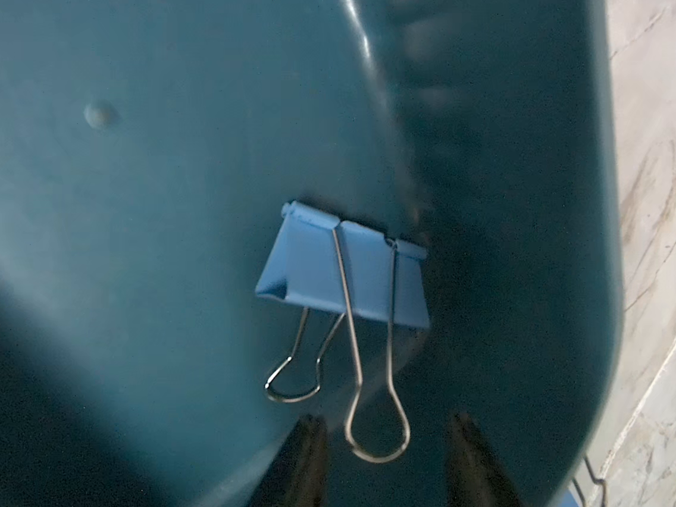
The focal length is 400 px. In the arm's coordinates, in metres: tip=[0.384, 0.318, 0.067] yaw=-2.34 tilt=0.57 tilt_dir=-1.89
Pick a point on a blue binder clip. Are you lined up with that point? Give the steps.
Blue binder clip: pixel (337, 269)
Spot straight below the gripper: (324, 343)
Gap right in the image ≈ 0.000 m
Gap up in the image ≈ 0.028 m
Image right, in the arm's axes = (cos(yaw), sin(yaw)) = (cos(-2.34), sin(-2.34)) = (-0.696, -0.718)
Image up, in the arm's axes = (-sin(yaw), cos(yaw)) = (0.718, -0.696)
Move = gap right × image right + gap up × image up = 0.000 × (-0.696, -0.718) + 0.028 × (0.718, -0.696) = (0.020, -0.019) m
New position = tip + move = (0.384, 0.318) + (0.020, -0.019) = (0.404, 0.299) m
Distance to move = √(0.020² + (-0.019)²) = 0.028 m
Lined up (within 0.02 m)? 0.028 ≥ 0.02, so no
